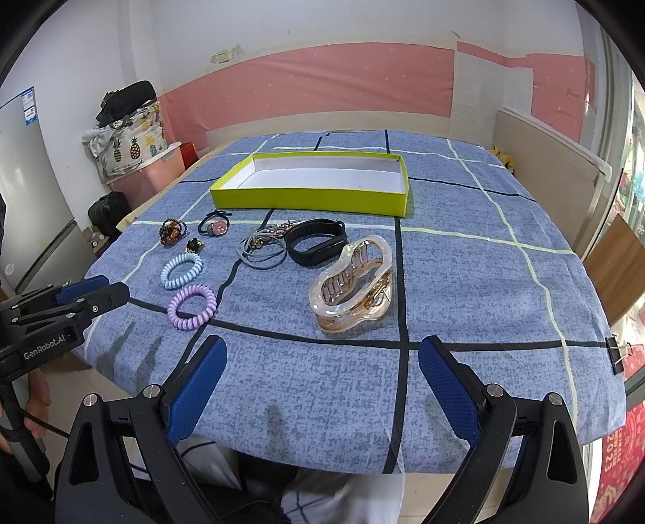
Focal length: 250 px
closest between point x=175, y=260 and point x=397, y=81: point x=175, y=260
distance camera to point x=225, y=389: 15cm
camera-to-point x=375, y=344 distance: 17cm
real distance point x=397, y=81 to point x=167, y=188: 148cm
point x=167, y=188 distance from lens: 118cm
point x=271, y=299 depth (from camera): 21cm
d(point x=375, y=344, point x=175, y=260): 24cm
